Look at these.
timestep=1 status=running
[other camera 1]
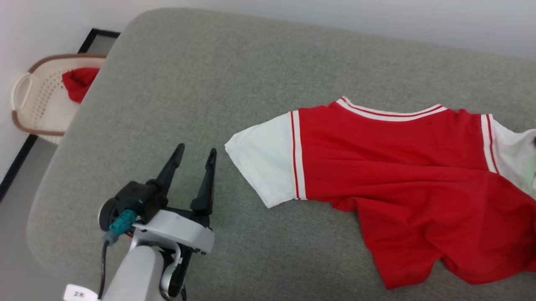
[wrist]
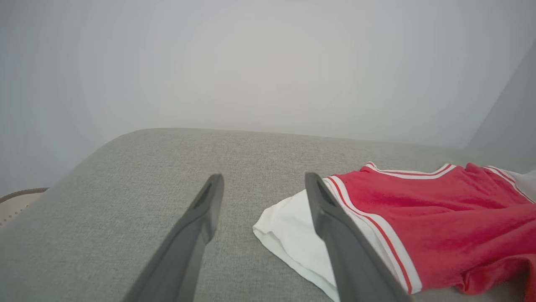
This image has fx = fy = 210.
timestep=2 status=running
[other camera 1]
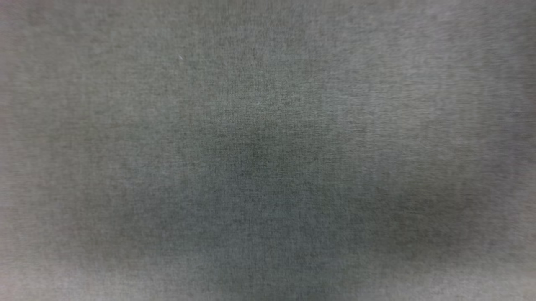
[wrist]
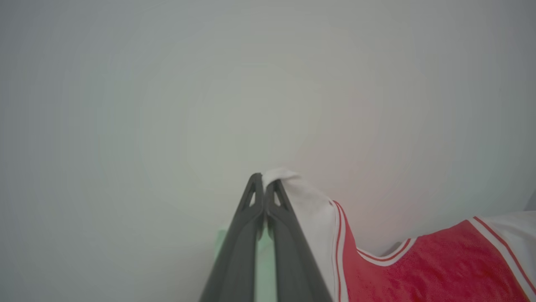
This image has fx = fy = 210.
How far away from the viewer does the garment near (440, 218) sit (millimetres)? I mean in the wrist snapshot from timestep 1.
204
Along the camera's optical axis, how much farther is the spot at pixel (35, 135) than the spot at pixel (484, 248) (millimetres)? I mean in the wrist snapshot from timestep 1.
418
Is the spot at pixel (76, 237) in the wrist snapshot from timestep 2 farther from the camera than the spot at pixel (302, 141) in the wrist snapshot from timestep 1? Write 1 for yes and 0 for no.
0
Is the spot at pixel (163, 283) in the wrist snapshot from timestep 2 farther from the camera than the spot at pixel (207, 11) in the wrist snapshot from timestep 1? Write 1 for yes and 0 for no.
0
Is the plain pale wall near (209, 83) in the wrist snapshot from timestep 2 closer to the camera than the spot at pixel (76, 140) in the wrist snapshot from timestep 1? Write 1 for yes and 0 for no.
1
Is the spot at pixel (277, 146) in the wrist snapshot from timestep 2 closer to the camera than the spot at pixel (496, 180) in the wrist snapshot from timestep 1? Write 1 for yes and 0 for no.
1
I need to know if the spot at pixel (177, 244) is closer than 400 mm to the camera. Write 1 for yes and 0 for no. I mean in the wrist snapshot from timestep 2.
1
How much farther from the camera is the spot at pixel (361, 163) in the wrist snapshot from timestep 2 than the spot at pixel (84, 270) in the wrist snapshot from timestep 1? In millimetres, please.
80
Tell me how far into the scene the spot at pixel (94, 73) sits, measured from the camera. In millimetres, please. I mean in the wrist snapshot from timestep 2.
192
